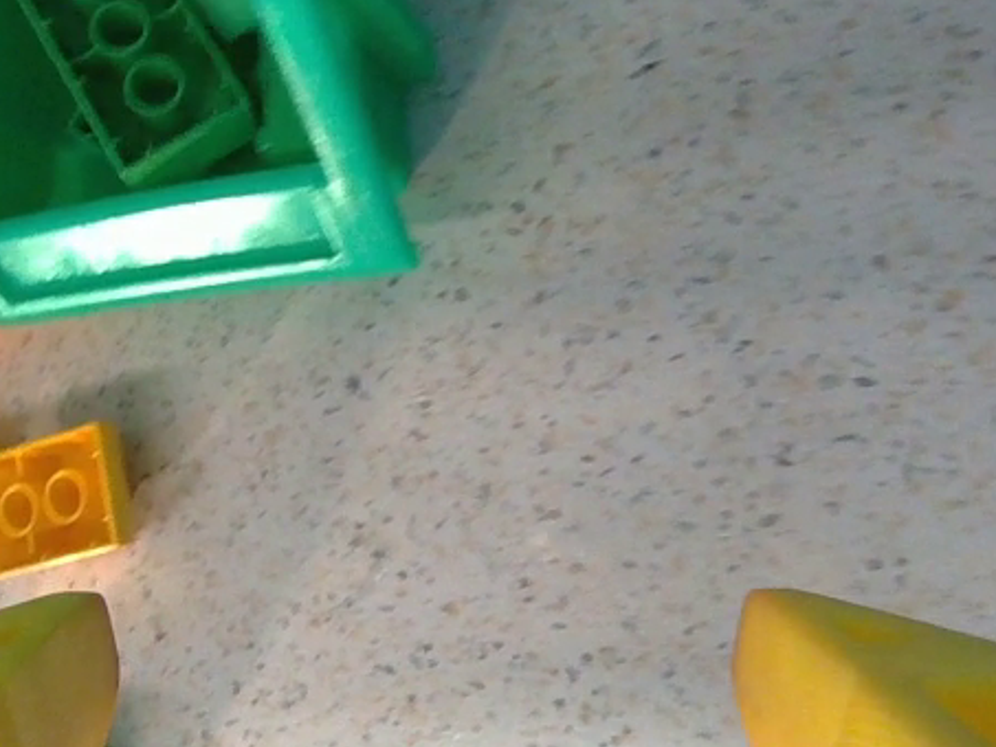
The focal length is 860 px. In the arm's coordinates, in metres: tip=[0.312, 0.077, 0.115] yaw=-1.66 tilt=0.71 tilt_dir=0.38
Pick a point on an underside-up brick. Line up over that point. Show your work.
Underside-up brick: at (122, 34)
Spot straight below the gripper: (593, 541)
Offset right in the picture ≈ -0.095 m
Offset up in the picture ≈ 0.116 m
Picture right, in the arm's axes = (cos(yaw), sin(yaw)) = (cos(-1.66), sin(-1.66)) = (-0.089, -0.996)
Picture up, in the arm's axes = (-sin(yaw), cos(yaw)) = (0.996, -0.089)
Move = offset right * picture right + offset up * picture up = -0.095 * (-0.089, -0.996) + 0.116 * (0.996, -0.089) = (0.124, 0.084) m
Goal = tip + move = (0.312, 0.077) + (0.124, 0.084) = (0.436, 0.161) m
Length of the move = sqrt(0.124^2 + 0.084^2) = 0.150 m
Lined up before the move (within 0.02 m)? 0.150 >= 0.02, so no
